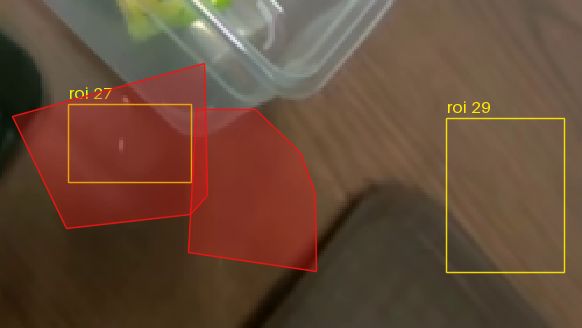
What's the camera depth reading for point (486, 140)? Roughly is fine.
51 cm.
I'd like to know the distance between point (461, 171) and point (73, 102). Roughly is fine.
25 cm.
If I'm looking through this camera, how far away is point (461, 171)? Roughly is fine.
49 cm.
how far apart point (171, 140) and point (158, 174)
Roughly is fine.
2 cm.
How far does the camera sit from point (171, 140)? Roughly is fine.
38 cm.
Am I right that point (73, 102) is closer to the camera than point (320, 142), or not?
Yes.
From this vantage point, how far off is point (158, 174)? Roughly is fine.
37 cm.
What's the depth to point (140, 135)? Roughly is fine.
37 cm.
